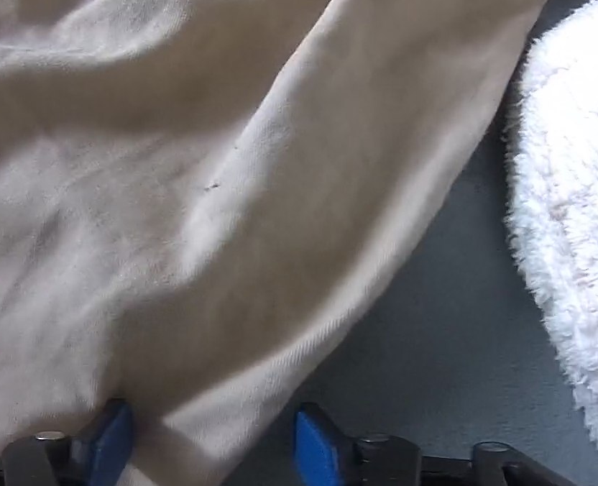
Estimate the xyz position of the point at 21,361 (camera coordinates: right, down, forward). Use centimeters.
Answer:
(-7.2, 3.0, 12.7)

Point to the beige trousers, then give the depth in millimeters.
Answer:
(37, 115), 138 millimeters

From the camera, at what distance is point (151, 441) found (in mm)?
127

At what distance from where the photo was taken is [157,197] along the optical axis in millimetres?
137

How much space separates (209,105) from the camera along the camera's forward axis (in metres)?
0.146

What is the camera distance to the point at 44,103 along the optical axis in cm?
13.8

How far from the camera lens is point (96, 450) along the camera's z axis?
3.85 inches

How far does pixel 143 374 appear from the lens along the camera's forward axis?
0.418ft

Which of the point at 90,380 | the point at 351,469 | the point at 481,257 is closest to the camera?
the point at 351,469

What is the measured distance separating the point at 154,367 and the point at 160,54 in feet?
0.276

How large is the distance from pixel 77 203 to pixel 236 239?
4.5cm

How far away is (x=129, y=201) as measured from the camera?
0.445ft

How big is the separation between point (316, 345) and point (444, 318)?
0.156ft

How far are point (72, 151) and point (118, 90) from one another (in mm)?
21

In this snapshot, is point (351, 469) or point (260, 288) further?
point (260, 288)

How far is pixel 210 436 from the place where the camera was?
12.4 centimetres

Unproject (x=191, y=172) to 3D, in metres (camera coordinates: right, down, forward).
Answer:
(-0.028, -0.018, 0.139)

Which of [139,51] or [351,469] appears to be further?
[139,51]
